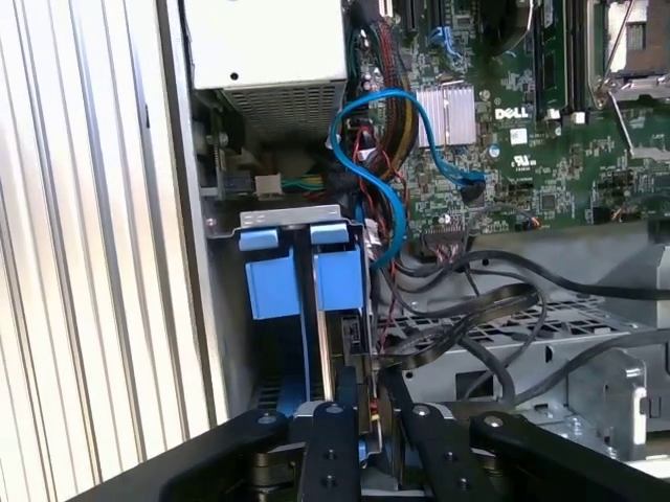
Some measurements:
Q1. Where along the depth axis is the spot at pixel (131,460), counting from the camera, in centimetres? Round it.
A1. About 35 centimetres

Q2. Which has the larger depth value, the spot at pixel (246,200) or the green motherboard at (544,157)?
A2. The green motherboard at (544,157)

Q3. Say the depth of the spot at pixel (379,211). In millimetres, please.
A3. About 256 millimetres

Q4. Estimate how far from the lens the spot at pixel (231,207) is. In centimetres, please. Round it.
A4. About 20 centimetres

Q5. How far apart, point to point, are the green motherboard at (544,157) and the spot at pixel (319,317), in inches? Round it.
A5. About 10 inches

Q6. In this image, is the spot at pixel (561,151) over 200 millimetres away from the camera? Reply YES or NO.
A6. YES

